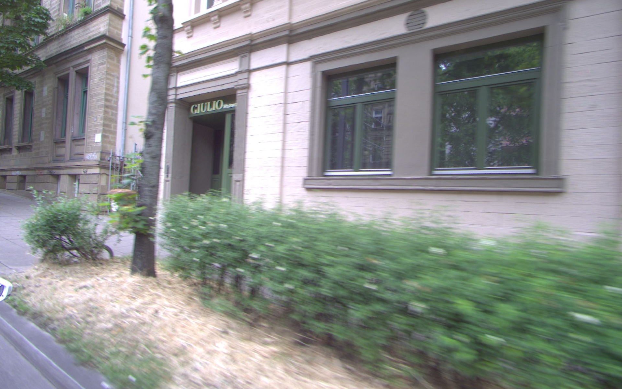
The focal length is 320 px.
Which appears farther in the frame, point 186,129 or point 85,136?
point 85,136

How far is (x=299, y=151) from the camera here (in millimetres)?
5991

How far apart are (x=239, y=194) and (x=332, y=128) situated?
2300 mm

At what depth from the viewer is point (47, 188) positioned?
37.5ft

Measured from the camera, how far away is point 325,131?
5.91 meters

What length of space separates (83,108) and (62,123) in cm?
145

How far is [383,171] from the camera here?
528 centimetres

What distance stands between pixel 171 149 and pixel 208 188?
1590mm

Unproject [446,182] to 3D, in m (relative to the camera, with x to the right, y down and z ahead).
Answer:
(1.91, -0.29, 4.55)

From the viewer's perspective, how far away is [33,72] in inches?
487

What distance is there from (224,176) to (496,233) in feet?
18.2

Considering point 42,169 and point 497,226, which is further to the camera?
point 42,169

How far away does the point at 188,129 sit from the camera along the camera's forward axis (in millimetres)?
8189

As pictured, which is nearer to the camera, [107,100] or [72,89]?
[107,100]

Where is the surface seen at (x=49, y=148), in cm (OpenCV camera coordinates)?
(-945, -188, 1151)

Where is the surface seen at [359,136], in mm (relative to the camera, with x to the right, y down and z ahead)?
(812, -1113, 5555)

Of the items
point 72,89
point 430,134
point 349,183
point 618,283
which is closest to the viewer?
point 618,283

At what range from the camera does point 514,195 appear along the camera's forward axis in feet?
13.9

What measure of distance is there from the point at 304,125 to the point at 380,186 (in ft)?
6.23

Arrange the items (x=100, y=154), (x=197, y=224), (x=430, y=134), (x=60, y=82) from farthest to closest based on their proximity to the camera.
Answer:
(x=60, y=82) > (x=100, y=154) > (x=430, y=134) > (x=197, y=224)

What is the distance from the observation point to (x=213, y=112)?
24.9 feet

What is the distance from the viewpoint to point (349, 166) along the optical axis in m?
6.03

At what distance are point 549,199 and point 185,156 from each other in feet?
24.8
